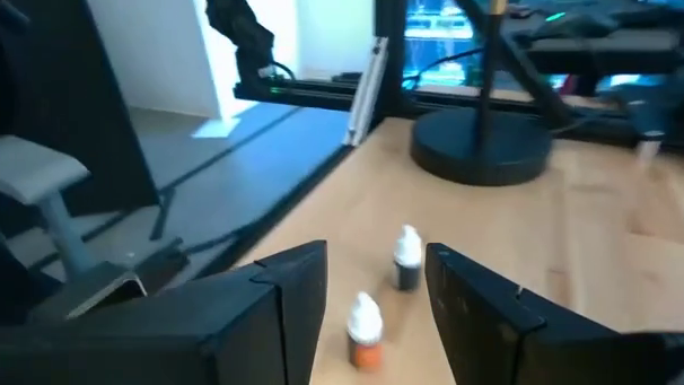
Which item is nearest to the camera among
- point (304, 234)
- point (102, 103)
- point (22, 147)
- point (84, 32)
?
point (304, 234)

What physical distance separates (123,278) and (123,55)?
3.373 metres

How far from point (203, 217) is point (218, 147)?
81.3cm

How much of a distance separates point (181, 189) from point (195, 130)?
866mm

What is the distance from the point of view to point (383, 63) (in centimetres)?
49.7

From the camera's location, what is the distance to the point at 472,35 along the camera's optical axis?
18.09 inches

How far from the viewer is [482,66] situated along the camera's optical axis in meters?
0.381

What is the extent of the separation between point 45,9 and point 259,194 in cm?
111.7

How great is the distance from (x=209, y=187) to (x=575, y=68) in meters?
1.865

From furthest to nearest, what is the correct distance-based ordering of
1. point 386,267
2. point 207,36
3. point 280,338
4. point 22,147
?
point 207,36, point 22,147, point 386,267, point 280,338

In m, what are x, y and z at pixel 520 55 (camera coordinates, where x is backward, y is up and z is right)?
(-0.413, 0.155, 0.203)

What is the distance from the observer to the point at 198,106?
2941mm

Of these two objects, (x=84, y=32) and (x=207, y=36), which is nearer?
(x=84, y=32)

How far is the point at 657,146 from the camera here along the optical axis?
1.315 ft

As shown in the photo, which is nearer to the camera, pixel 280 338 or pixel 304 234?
pixel 280 338

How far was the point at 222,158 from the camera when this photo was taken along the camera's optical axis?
2.295m

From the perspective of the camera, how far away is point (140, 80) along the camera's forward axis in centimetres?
299.5

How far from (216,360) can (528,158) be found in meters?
0.393

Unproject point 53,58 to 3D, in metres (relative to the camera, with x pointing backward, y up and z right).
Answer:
(-1.449, 0.530, -1.138)

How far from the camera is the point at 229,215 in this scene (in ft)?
5.819

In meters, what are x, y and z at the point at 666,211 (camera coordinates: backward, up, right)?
(-0.322, -0.017, 0.291)

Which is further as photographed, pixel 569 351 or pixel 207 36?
pixel 207 36

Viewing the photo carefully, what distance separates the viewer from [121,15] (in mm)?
2741
